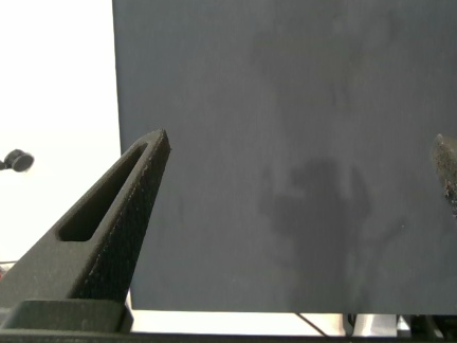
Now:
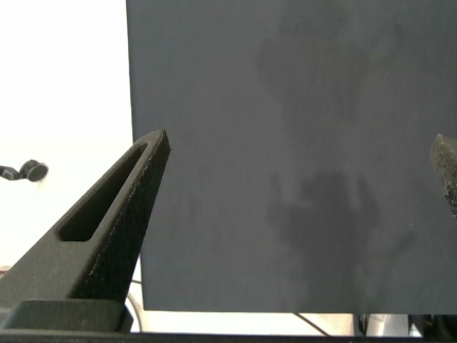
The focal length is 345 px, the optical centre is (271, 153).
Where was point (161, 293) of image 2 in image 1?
[149, 292]
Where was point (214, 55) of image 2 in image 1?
[205, 49]
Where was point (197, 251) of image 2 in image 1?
[186, 249]
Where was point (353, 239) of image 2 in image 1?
[345, 239]
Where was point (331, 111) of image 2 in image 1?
[325, 109]
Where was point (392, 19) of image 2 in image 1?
[389, 16]
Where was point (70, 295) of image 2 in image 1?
on the gripper
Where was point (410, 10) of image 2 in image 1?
[407, 6]
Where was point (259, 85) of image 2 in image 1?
[252, 80]
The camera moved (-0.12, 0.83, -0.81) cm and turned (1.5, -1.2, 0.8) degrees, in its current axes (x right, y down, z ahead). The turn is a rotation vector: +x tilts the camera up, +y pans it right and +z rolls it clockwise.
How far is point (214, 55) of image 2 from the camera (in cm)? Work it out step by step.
Match in image 1: (205, 49)
Lens distortion: small
Without the rotation = (205, 49) rotated by (-1.5, 1.2, -0.8) degrees = (212, 60)
Disparity in y = 60 - 55 = 5 px, too small to triangulate
Estimated depth ≈ 44.3 cm
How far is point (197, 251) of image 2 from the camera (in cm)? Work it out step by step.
Match in image 1: (186, 249)
Lens distortion: small
Without the rotation = (186, 249) rotated by (-1.5, 1.2, -0.8) degrees = (194, 259)
Disparity in y = 259 - 251 = 8 px, too small to triangulate
Estimated depth ≈ 44.6 cm
